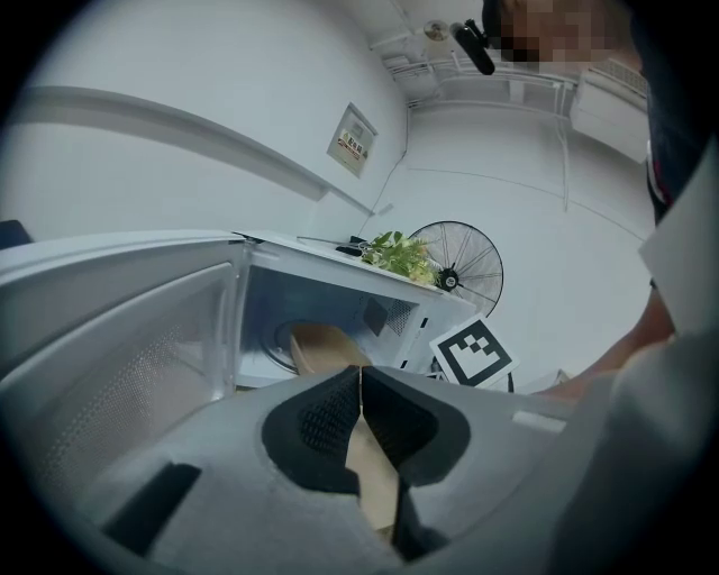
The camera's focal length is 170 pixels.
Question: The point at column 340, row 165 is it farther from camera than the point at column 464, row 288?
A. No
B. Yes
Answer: B

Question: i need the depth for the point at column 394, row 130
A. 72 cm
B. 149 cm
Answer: B

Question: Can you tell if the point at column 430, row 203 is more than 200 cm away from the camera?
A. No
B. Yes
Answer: A

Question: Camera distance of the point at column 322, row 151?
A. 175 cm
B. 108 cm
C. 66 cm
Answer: B

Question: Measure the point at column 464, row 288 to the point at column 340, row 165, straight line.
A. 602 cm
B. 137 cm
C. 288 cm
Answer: B

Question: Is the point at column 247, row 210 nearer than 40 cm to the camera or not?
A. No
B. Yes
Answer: A

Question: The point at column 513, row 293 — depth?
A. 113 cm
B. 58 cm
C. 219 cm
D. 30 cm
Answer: A

